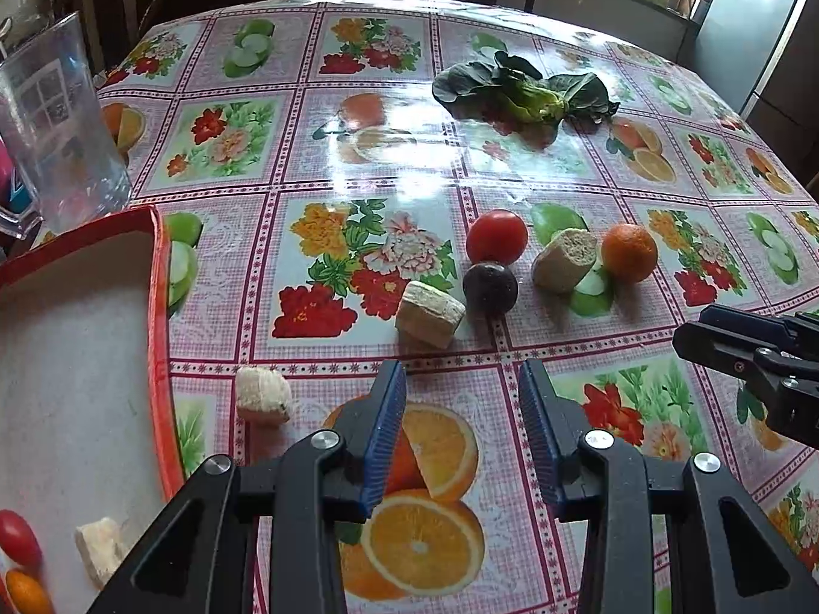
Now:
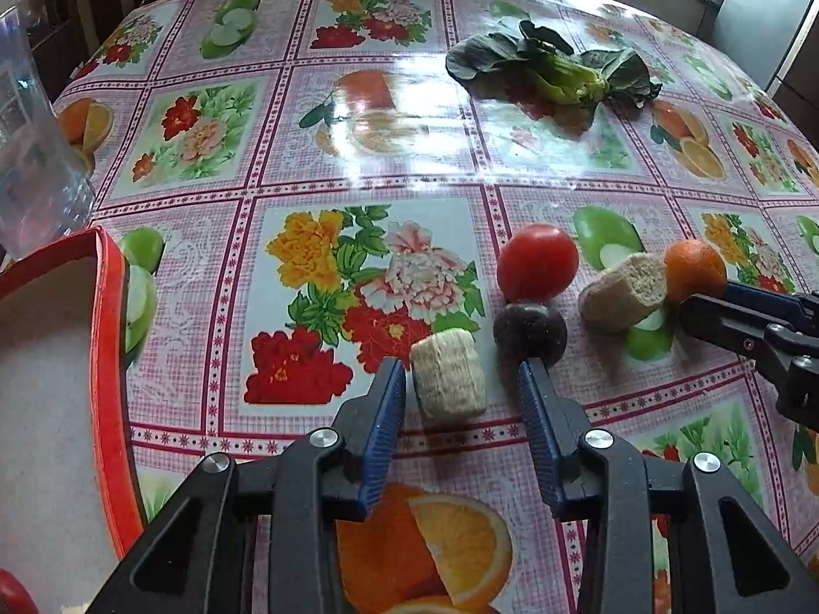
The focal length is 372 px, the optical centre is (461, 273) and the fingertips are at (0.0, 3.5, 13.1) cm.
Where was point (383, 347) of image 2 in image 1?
[380, 297]
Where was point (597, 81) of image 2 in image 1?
[557, 102]
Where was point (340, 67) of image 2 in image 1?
[345, 90]
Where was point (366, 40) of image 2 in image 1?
[366, 67]
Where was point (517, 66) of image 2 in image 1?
[491, 91]
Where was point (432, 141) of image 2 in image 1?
[419, 152]
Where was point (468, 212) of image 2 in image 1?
[446, 205]
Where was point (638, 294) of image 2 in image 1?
[571, 257]
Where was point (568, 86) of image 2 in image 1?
[532, 107]
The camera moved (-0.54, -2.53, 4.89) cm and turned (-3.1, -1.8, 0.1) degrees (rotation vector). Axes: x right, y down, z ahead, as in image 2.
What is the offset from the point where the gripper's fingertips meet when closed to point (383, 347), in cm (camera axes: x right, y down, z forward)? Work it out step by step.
Match in image 1: (380, 297)
Lens distortion: small
With the camera's turn undone = (380, 297) rotated by (3.1, 1.8, -0.1) degrees = (392, 277)
Shift in y = 277 - 347 = -70 px
Pixels from centre = 277 - 273 = 4 px
Depth = (focal length × move down - pixels from centre × move ahead) / shift = (372 × (-2.53) - 4 × 4.89) / (-70) = (-941.16 - 19.56) / (-70) = -960.72 / (-70) = 13.7 cm
Right of the camera = (x - centre x) × depth / focal length = (383 - 461) × 13.7 / 372 = -2.9 cm
Down from the camera = (y - centre y) × depth / focal length = (347 - 273) × 13.7 / 372 = 2.7 cm
Offset = (right, down, depth) - fingertips = (-2.9, 2.7, 13.7) - (0.0, 3.5, 13.1) = (-2.9, -0.8, 0.6) cm
Between the fingers? maybe
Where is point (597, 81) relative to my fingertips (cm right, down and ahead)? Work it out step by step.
Match in image 1: (557, 102)
Lens distortion: too large to triangulate
Estimated depth ≈ 21.9 cm
Right of the camera ≈ 9.4 cm
Down from the camera ≈ -13.3 cm
Offset = (right, down, depth) - fingertips = (9.4, -13.3, 21.9) - (0.0, 3.5, 13.1) = (9.4, -16.8, 8.8) cm
Between the fingers? no
